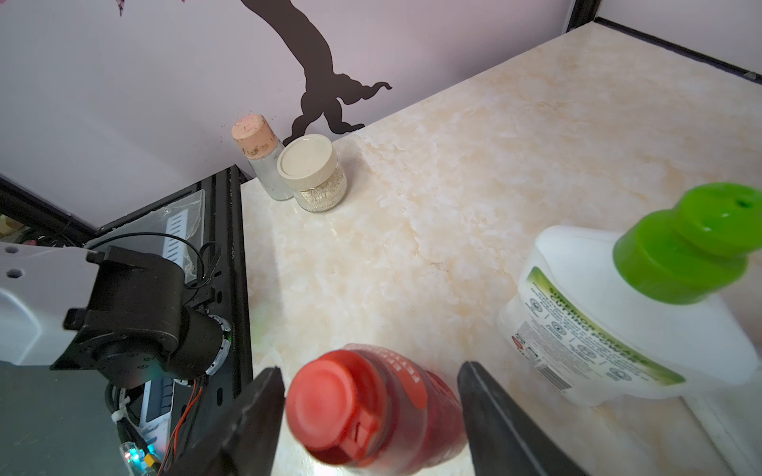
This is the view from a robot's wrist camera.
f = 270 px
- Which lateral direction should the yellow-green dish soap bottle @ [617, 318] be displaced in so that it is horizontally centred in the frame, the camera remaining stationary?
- Left
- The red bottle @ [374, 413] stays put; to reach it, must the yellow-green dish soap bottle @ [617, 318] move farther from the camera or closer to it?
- Closer
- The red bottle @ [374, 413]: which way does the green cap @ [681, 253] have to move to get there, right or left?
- Left
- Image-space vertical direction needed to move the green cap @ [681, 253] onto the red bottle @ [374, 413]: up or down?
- Down
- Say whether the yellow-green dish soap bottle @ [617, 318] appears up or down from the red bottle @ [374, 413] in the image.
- Up
